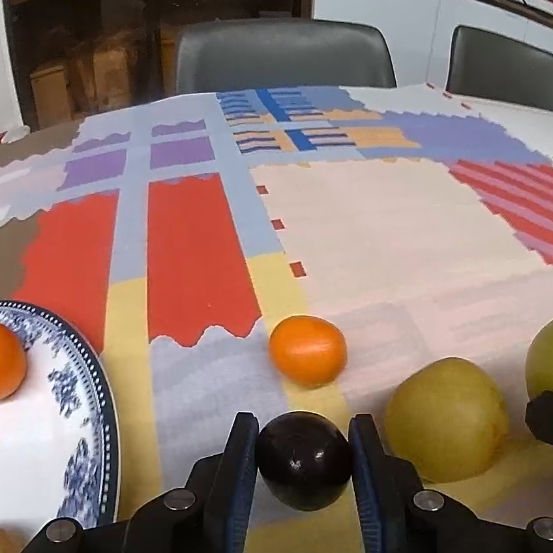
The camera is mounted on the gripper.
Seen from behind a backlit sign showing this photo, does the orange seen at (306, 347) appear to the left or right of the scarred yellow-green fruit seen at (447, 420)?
Right
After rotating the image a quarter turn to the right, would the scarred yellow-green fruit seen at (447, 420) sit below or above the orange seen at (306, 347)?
Below
